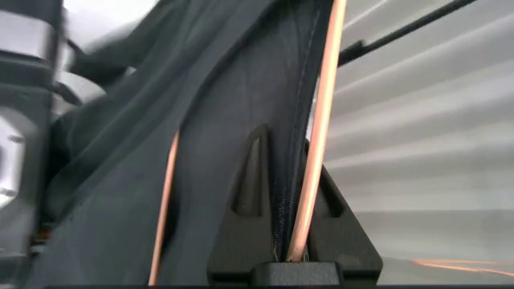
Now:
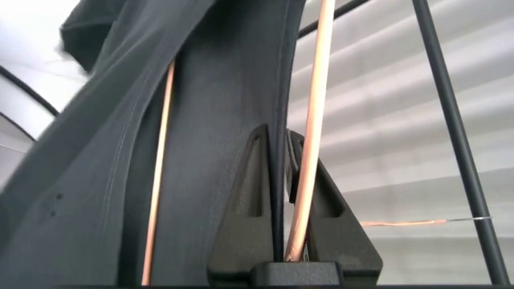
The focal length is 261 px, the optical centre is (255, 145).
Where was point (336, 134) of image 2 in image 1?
[425, 144]
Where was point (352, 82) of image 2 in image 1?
[449, 84]
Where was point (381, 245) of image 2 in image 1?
[482, 280]
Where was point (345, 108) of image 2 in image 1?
[439, 115]
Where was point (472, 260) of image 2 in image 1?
out of view
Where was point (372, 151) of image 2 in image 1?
[474, 167]
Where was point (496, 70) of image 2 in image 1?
out of view
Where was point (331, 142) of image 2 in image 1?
[419, 153]
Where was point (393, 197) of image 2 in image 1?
[502, 224]
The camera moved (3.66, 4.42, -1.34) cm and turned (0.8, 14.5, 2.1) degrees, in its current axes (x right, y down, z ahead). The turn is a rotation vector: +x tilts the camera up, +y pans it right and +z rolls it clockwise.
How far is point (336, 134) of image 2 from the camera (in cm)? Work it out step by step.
Match in image 1: (425, 144)
Lens distortion: small
Without the rotation = (425, 144) rotated by (-0.8, -14.5, -2.1) degrees = (343, 143)
Parallax in y = 143 − 134 = 9 px, too small to triangulate
Estimated depth ≈ 127.0 cm
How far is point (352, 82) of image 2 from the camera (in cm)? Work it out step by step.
Match in image 1: (449, 84)
Lens distortion: small
Without the rotation = (449, 84) rotated by (-0.8, -14.5, -2.1) degrees = (359, 91)
Parallax in y = 91 − 82 = 9 px, too small to triangulate
Estimated depth ≈ 124.8 cm
